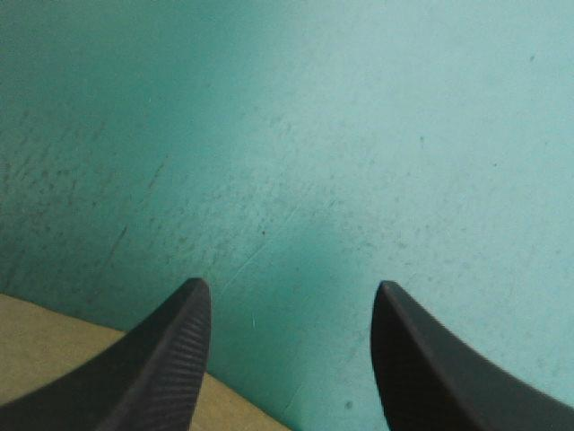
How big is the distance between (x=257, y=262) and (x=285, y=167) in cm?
6.3

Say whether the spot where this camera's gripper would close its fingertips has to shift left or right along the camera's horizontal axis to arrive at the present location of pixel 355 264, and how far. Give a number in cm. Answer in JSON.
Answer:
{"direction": "right", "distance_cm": 4.2}

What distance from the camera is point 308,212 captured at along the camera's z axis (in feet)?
0.916

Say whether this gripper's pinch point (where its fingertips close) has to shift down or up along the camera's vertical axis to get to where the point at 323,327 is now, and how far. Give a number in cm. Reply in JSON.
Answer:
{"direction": "down", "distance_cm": 5.0}

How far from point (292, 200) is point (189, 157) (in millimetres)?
72

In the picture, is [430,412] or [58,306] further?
[58,306]

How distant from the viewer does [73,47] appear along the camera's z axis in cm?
29.4

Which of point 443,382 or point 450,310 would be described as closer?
point 443,382

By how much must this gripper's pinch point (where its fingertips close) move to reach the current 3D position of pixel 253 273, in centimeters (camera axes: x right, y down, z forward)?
(-2.2, 1.7, 15.6)

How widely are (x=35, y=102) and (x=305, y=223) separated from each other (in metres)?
0.193

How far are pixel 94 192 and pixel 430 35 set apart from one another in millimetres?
237

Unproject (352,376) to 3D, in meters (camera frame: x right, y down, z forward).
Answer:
(0.040, 0.111, 0.271)

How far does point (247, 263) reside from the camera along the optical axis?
0.278m

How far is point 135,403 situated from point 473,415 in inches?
1.94

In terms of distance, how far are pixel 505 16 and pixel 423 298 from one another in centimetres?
18.5

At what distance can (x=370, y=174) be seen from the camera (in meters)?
0.279

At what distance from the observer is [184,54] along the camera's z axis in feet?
0.954

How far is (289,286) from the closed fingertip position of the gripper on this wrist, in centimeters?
15.6

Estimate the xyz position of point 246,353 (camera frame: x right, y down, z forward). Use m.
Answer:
(-0.025, 0.098, 0.275)

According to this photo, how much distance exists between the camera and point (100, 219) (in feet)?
0.933

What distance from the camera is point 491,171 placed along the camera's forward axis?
0.907ft

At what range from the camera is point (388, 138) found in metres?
0.280

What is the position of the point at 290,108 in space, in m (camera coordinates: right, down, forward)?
(0.003, -0.056, 0.285)

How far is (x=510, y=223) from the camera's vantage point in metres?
0.274

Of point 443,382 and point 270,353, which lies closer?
point 443,382
